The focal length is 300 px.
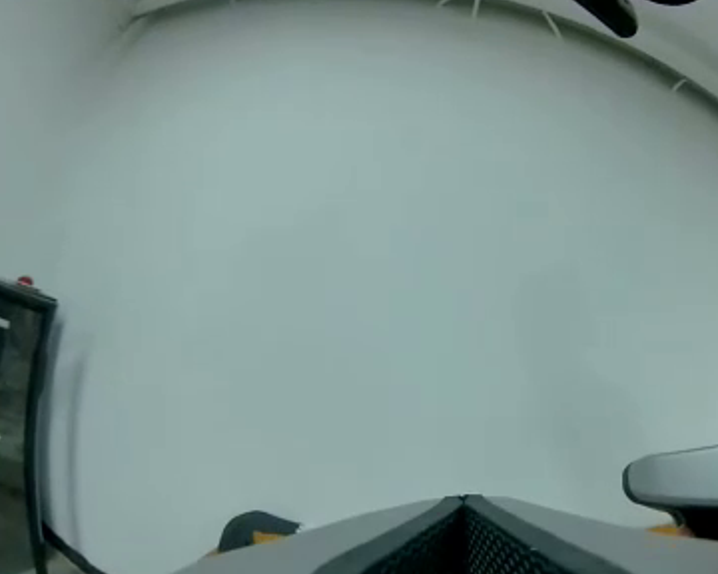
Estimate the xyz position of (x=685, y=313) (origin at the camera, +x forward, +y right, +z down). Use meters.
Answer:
(0.586, 1.003, 0.032)

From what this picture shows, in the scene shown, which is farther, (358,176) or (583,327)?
(358,176)

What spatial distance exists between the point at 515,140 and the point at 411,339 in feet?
2.394

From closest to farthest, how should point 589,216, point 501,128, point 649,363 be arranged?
point 649,363, point 589,216, point 501,128

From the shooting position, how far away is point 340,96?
103.4cm

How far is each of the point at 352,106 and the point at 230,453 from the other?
1116mm

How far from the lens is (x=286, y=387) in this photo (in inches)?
30.32

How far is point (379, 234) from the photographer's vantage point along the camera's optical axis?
0.843 meters

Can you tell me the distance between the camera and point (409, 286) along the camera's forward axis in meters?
0.784

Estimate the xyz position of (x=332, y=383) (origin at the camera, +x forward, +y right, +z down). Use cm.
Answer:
(74.9, -7.5, 23.9)

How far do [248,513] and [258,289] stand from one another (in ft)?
1.962

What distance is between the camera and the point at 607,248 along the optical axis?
2.314 feet

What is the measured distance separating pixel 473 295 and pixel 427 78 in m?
0.828

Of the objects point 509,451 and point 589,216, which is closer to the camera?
point 509,451

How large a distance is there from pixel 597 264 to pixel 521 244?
245 mm

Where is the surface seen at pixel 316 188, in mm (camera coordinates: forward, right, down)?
(925, -132, -290)

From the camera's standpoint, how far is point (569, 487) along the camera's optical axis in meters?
0.530

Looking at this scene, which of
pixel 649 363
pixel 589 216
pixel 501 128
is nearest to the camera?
pixel 649 363

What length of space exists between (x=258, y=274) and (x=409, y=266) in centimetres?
42.0

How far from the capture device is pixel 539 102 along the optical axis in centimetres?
90.5

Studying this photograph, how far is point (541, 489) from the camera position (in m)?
0.548

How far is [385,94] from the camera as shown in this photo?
1004mm

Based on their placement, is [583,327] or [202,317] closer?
[583,327]
